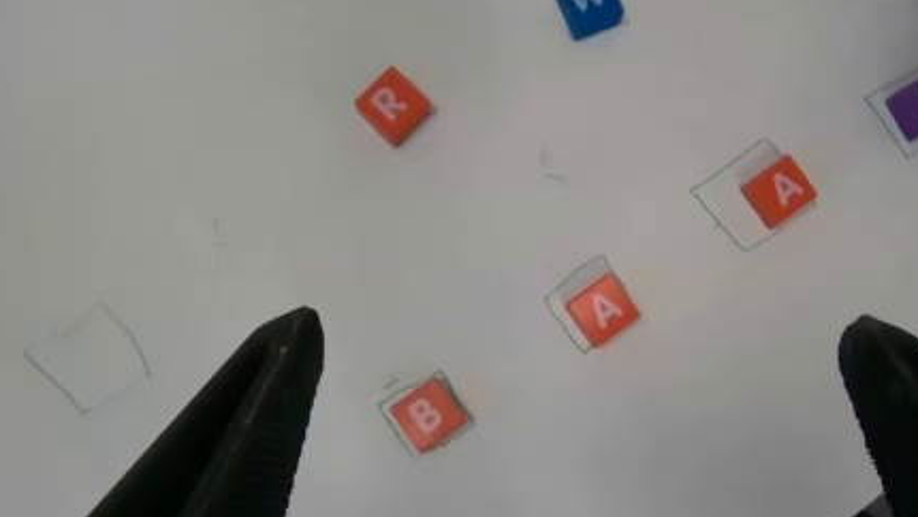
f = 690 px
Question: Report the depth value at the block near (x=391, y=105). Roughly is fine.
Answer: 38 centimetres.

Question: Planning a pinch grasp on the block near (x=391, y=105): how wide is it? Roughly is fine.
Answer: 3 centimetres.

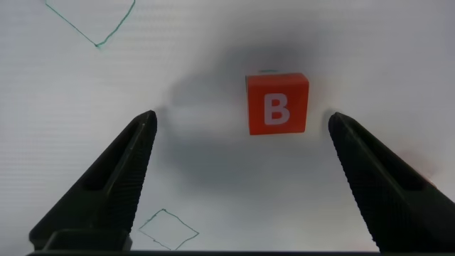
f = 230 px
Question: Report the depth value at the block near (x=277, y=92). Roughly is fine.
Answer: 11 centimetres.

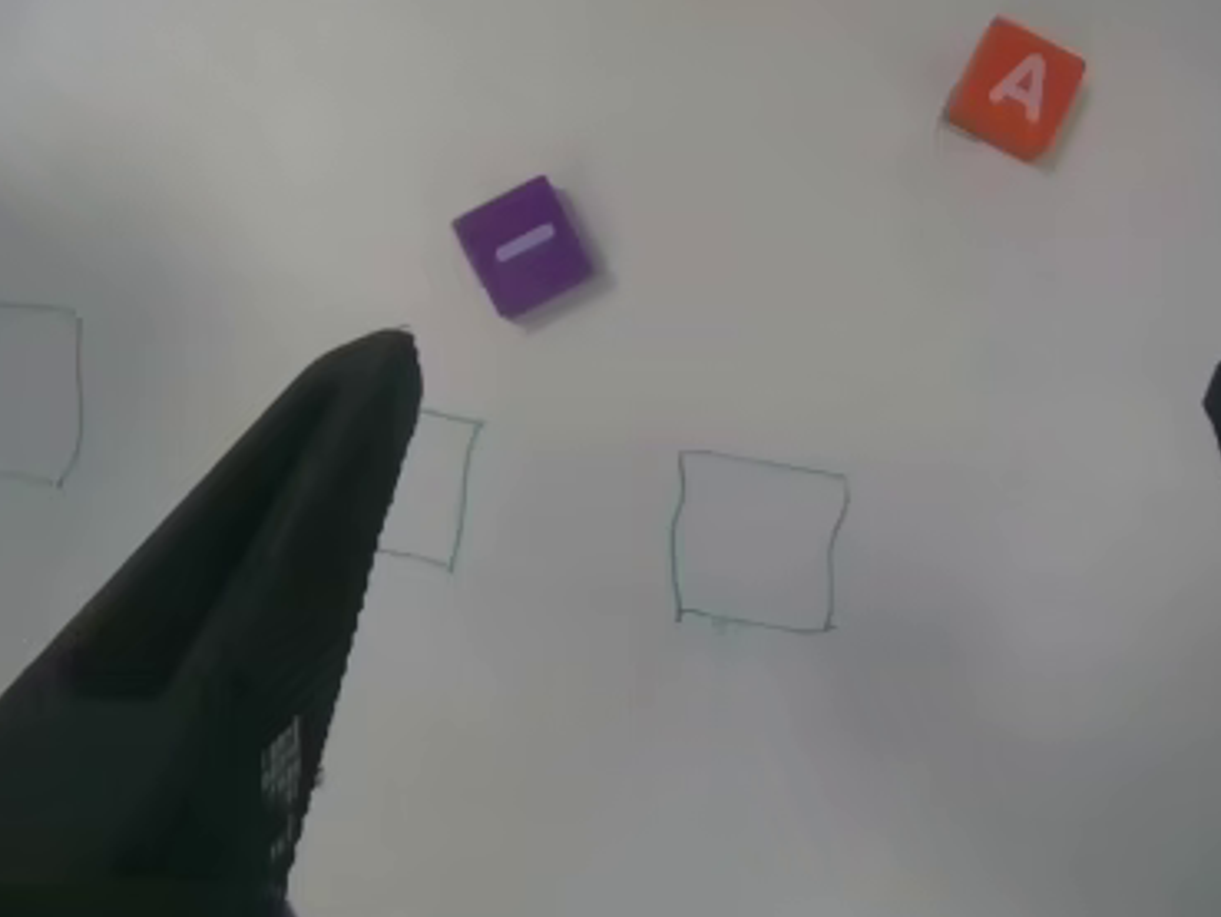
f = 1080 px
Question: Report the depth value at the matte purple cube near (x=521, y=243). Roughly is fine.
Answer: 30 centimetres.

